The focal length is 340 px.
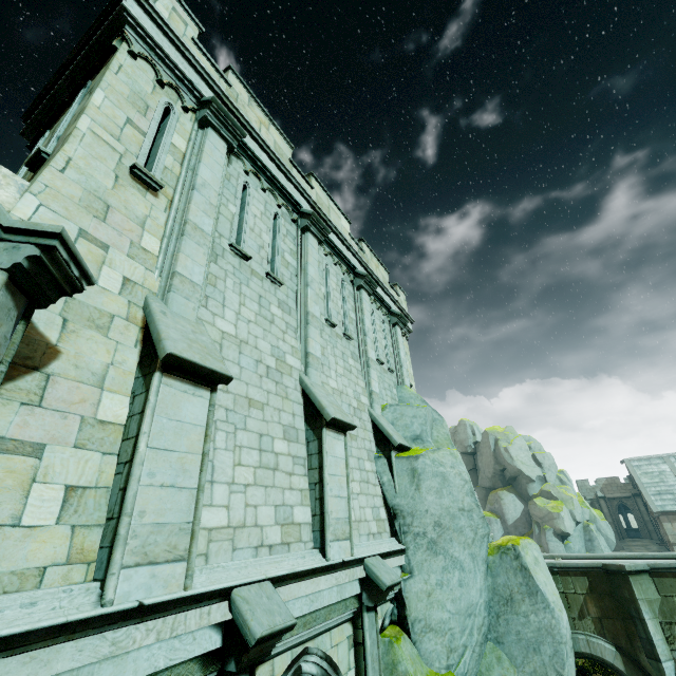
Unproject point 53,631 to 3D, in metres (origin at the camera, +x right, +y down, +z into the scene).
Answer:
(-2.10, 2.16, 2.49)

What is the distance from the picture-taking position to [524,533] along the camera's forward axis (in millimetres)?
41594

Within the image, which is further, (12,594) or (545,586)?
(545,586)

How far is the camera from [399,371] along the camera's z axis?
1321 centimetres

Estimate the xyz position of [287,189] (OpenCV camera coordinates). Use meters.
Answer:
(-1.35, -4.00, 9.12)

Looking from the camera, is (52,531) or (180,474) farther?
(180,474)

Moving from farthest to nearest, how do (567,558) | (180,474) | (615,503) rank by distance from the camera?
1. (615,503)
2. (567,558)
3. (180,474)

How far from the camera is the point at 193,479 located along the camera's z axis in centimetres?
384

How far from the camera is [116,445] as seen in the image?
3629 millimetres

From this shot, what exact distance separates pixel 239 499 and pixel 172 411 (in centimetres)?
171

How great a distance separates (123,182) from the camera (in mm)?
5043

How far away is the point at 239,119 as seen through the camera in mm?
7938

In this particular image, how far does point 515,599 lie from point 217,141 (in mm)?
12186

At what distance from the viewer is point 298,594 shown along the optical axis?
4.66 metres

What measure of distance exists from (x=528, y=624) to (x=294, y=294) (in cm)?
928

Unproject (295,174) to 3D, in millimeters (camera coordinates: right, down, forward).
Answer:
(-1263, -4817, 9977)

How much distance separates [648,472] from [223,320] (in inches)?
2141

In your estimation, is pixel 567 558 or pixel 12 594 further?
pixel 567 558

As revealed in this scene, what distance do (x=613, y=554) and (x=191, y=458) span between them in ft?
73.6

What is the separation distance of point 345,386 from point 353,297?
379 cm

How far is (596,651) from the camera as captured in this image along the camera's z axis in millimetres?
13703

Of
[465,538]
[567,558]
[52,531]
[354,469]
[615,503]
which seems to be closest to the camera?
[52,531]

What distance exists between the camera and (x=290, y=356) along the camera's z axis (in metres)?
7.21
